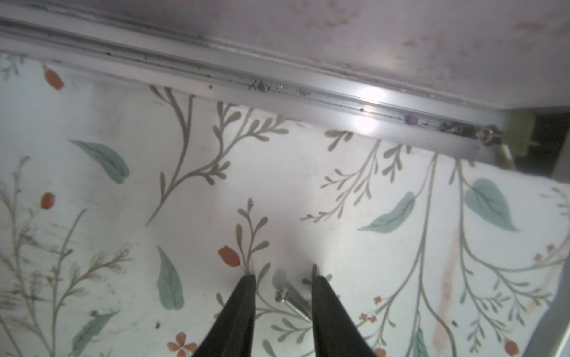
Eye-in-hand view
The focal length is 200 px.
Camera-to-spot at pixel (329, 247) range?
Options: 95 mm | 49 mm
95 mm
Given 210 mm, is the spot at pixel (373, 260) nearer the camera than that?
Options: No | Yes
Yes
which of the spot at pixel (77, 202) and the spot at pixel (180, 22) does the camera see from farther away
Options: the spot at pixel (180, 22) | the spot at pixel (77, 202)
the spot at pixel (180, 22)
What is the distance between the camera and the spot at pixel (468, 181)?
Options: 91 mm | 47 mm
91 mm
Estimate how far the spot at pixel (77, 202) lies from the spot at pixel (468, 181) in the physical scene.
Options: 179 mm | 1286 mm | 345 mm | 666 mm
179 mm
